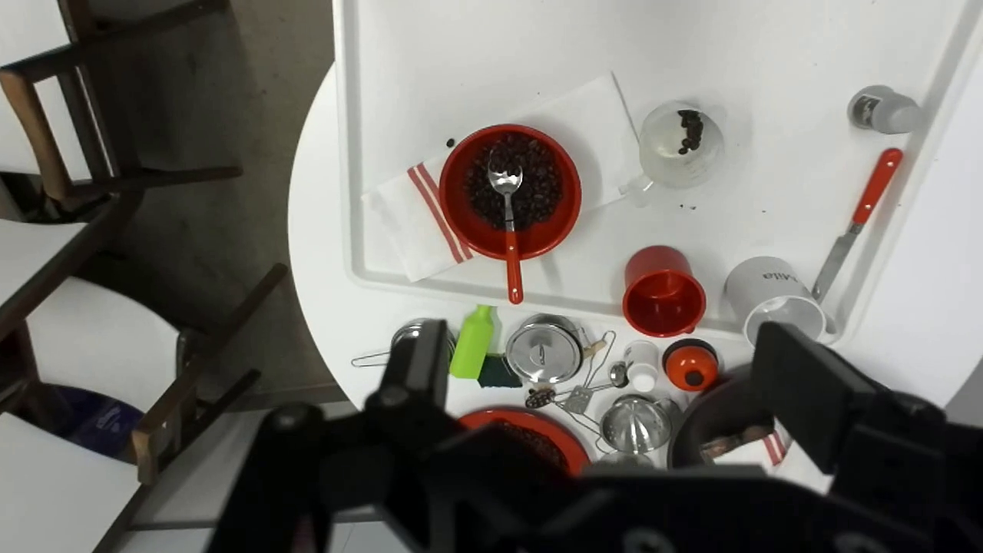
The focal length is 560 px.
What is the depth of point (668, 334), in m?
0.671
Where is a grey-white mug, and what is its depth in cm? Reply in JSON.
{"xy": [766, 293], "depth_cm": 62.7}
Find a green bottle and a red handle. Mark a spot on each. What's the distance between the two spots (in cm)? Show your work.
Green bottle: pixel (479, 327), depth: about 78.8 cm
Red handle: pixel (888, 162), depth: about 60.5 cm
Gap across the image: about 48.3 cm
Depth gap = 78.8 - 60.5 = 18.3 cm
Total distance = sqrt(gap across the image^2 + depth gap^2) = sqrt(48.3^2 + 18.3^2) = 51.7 cm
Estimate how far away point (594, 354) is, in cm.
80.4
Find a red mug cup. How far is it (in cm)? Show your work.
Pixel: (663, 302)
Edges: (663, 246), (663, 336)
Apparent span = 336 - 246 = 90 px
Real span: about 11.2 cm
Distance = focal length * real span / apparent span = 560 * 11.2 / 90 = 69.7 cm
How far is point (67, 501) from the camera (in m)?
1.443
